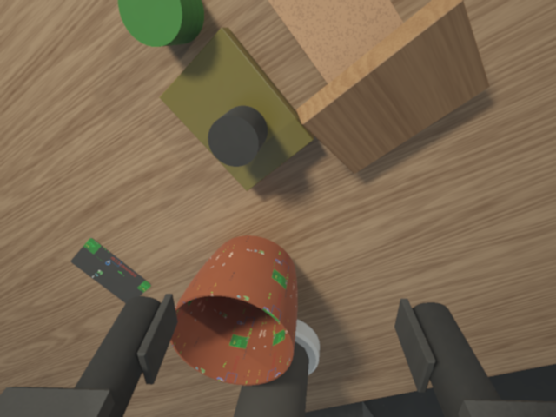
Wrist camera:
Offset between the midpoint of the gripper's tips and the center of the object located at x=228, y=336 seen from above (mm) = 160 millimetres
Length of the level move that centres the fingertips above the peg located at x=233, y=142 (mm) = 58 millimetres
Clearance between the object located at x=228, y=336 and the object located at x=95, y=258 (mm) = 84 millimetres
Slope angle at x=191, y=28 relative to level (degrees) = 90 deg
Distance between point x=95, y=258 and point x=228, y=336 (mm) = 182 millimetres
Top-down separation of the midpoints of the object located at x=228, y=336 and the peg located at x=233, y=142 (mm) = 156 millimetres
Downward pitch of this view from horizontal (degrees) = 60 deg
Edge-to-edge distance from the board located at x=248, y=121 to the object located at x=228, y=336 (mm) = 53 millimetres
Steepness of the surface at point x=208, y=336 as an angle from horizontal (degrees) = 87 deg
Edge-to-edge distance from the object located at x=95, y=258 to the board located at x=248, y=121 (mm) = 185 millimetres
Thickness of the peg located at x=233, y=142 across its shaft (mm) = 37 millimetres
